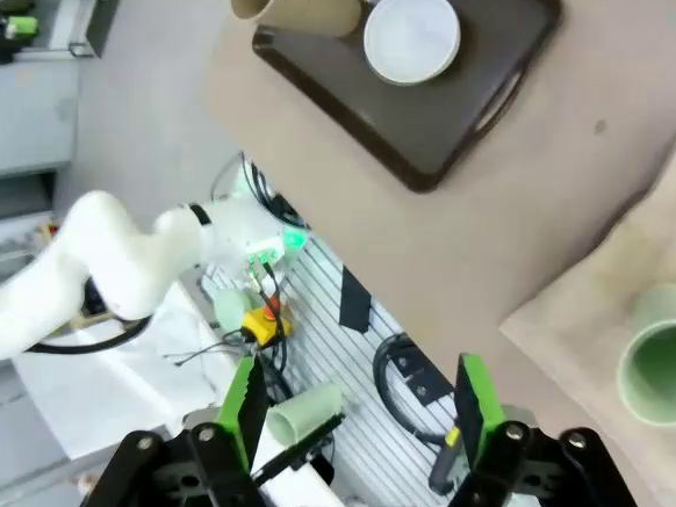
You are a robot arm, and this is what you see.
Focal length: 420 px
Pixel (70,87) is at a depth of 3.28 m.
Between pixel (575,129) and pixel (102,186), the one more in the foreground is pixel (575,129).
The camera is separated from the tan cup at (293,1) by 0.40 m.
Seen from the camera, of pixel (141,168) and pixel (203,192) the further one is pixel (141,168).
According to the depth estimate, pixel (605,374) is 0.39 m from the camera.
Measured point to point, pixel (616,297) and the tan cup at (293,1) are 0.47 m apart.
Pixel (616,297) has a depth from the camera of 0.37 m.
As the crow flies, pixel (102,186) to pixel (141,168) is 0.82 m.
